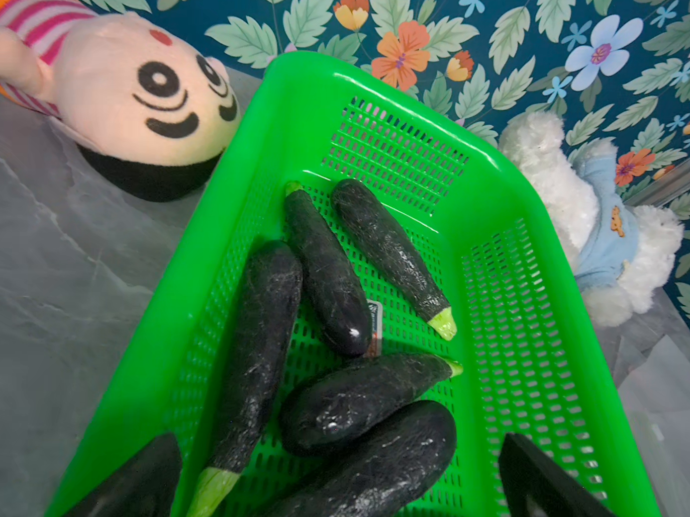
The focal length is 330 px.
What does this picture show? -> Dark eggplants lie in a green plastic basket on a grey marbled surface, with stuffed toys beside it and a floral wall behind.
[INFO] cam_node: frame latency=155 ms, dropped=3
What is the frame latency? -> The frame latency is 155 ms.
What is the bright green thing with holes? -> It is a plastic basket.
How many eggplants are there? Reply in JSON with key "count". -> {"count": 5}
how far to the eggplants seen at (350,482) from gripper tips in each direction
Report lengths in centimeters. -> right by 0 cm, down by 8 cm and forward by 4 cm
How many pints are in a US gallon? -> Eight pints
